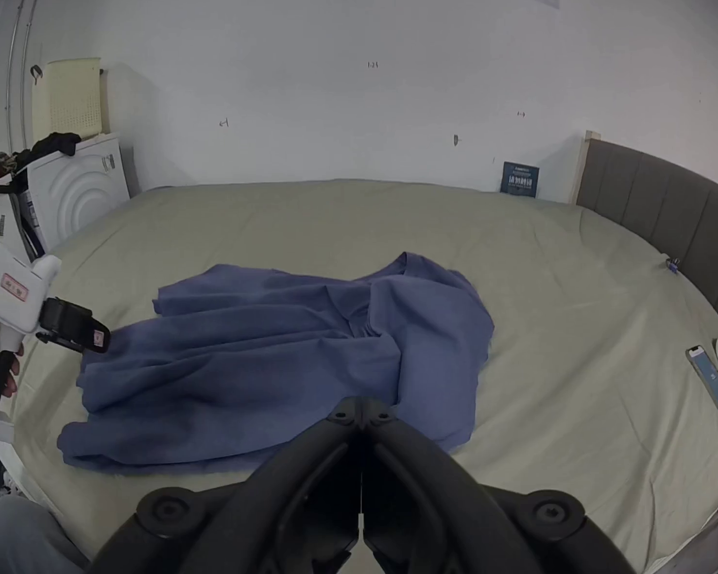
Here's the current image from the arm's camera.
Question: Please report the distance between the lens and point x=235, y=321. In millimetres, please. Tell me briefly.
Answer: The depth is 308 millimeters.

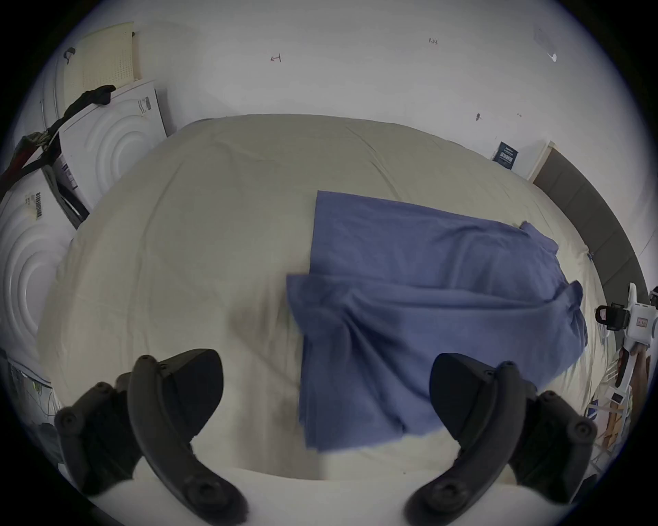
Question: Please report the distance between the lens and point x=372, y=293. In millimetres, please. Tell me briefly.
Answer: The depth is 202 millimeters.

